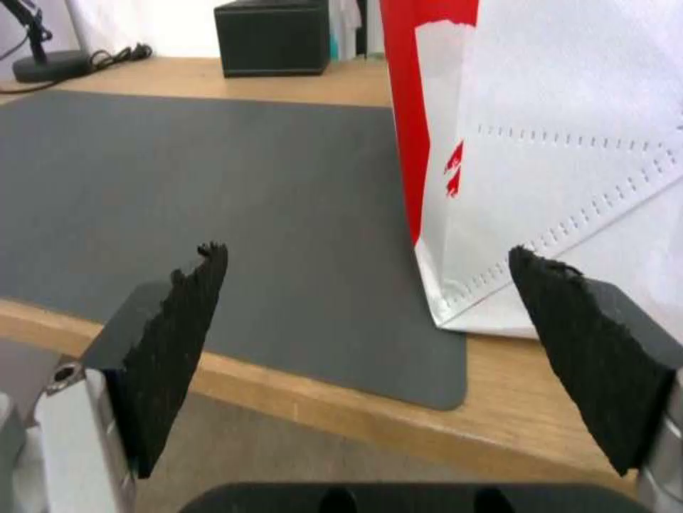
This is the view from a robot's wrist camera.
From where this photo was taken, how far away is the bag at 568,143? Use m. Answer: 0.164
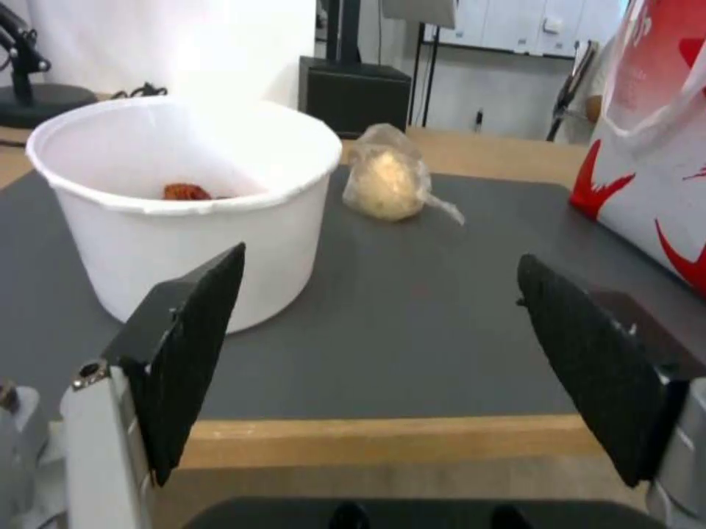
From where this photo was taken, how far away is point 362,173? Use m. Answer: 0.432
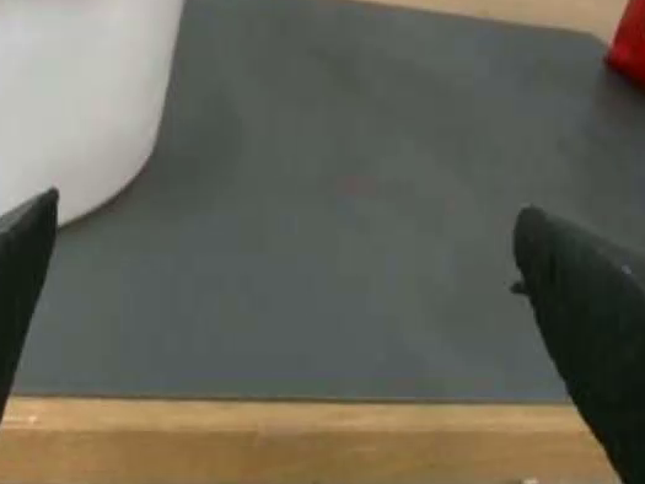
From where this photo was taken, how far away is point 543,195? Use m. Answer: 0.369
